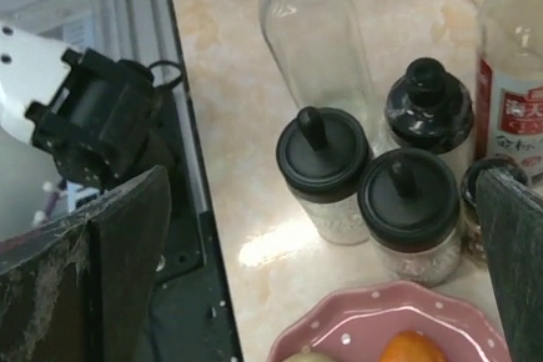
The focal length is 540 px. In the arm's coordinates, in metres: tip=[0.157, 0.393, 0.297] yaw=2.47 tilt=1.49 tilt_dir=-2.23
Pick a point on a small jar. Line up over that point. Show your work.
Small jar: at (407, 192)
Spot straight below the gripper: (397, 360)
Offset right in the image ~ 0.018 m
Offset up in the image ~ 0.074 m
Image right, in the arm's axes = (cos(yaw), sin(yaw)) = (cos(2.47), sin(2.47)) = (-0.783, 0.622)
Image up, in the arm's axes = (-sin(yaw), cos(yaw)) = (-0.622, -0.783)
Move = offset right * image right + offset up * image up = 0.018 * (-0.783, 0.622) + 0.074 * (-0.622, -0.783) = (-0.060, -0.047) m
Target = tip + move = (0.157, 0.393) + (-0.060, -0.047) = (0.097, 0.346) m
Length of the move = sqrt((-0.060)**2 + (-0.047)**2) = 0.076 m
Lined up before the move (within 0.02 m)? 0.076 >= 0.02, so no
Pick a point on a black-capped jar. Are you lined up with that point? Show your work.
Black-capped jar: at (430, 116)
Spot straight below the gripper: (397, 360)
Offset right in the image ~ 0.037 m
Offset up in the image ~ 0.127 m
Image right, in the arm's axes = (cos(yaw), sin(yaw)) = (cos(2.47), sin(2.47)) = (-0.783, 0.622)
Image up, in the arm's axes = (-sin(yaw), cos(yaw)) = (-0.622, -0.783)
Move = offset right * image right + offset up * image up = 0.037 * (-0.783, 0.622) + 0.127 * (-0.622, -0.783) = (-0.108, -0.076) m
Target = tip + move = (0.157, 0.393) + (-0.108, -0.076) = (0.049, 0.317) m
Length of the move = sqrt((-0.108)**2 + (-0.076)**2) = 0.132 m
Lined up (within 0.02 m)? 0.132 >= 0.02, so no
